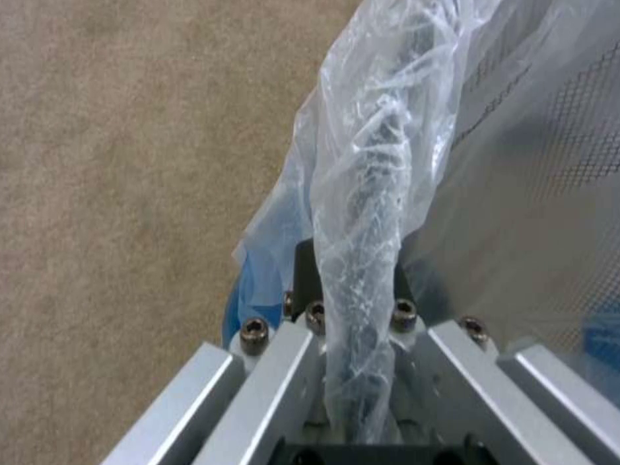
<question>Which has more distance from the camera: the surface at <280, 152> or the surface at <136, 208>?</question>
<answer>surface at <280, 152></answer>
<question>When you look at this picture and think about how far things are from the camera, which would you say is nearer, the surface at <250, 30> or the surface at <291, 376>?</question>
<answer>surface at <291, 376></answer>
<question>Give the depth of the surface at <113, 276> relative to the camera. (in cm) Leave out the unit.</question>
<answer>36.6</answer>
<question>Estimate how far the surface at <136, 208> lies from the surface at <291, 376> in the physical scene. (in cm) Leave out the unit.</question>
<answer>38.5</answer>
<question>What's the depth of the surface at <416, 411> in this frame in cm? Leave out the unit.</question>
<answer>9.8</answer>
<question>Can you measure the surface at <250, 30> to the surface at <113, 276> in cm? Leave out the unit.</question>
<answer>35.8</answer>
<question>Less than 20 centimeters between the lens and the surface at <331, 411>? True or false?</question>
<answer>true</answer>
